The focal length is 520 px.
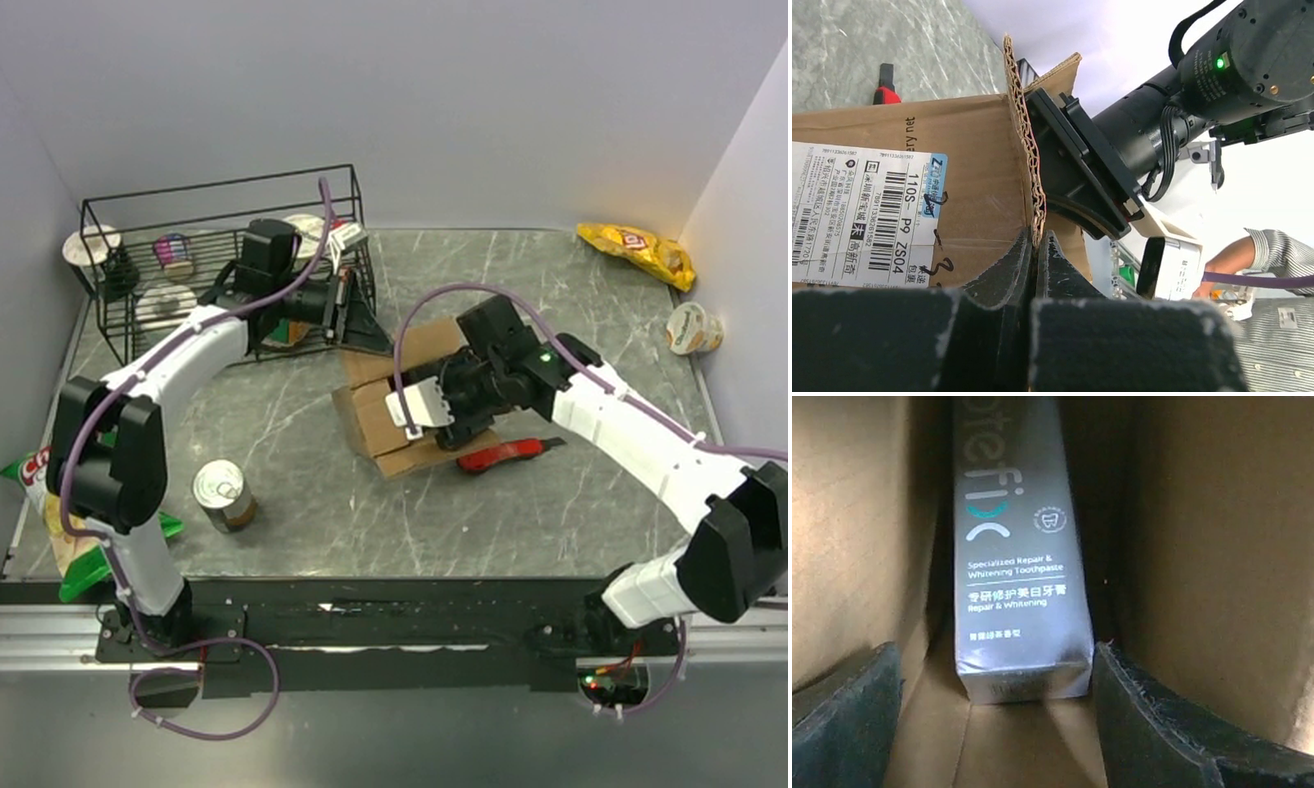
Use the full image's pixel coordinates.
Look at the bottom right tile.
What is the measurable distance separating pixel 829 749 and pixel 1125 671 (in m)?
0.065

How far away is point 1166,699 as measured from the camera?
103 mm

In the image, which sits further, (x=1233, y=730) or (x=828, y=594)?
(x=828, y=594)

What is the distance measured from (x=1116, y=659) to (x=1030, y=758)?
0.170 ft

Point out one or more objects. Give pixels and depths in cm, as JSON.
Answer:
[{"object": "grey toothpaste carton", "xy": [1011, 565], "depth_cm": 16.2}]

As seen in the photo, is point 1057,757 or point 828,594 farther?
point 1057,757

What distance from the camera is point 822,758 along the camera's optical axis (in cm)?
8.7

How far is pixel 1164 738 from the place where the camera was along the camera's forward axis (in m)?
0.082

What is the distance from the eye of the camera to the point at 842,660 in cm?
13.0

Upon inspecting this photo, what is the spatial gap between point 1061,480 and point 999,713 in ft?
0.267

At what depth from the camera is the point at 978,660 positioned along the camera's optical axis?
0.152m

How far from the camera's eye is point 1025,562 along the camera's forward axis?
0.163 meters

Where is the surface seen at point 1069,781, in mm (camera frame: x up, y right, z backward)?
(-55, 5, -152)

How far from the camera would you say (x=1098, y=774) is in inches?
6.06

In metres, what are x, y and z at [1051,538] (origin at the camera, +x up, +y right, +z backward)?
(0.017, -0.001, -0.165)

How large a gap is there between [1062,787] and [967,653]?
0.047 meters

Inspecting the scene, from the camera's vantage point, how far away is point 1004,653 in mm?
153

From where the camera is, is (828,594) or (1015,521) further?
(1015,521)
